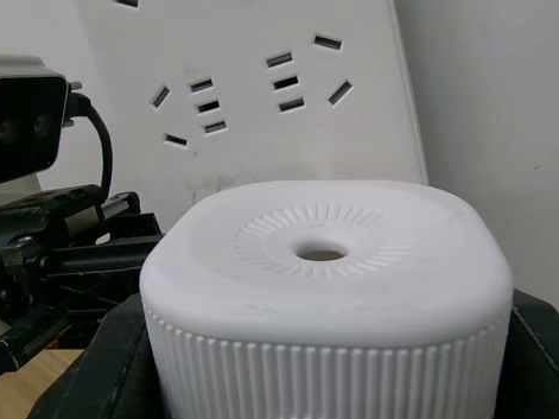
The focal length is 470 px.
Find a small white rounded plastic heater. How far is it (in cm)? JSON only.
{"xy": [326, 317], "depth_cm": 5.9}
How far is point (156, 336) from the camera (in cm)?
6.8
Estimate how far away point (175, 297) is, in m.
0.064
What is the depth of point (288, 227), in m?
0.087
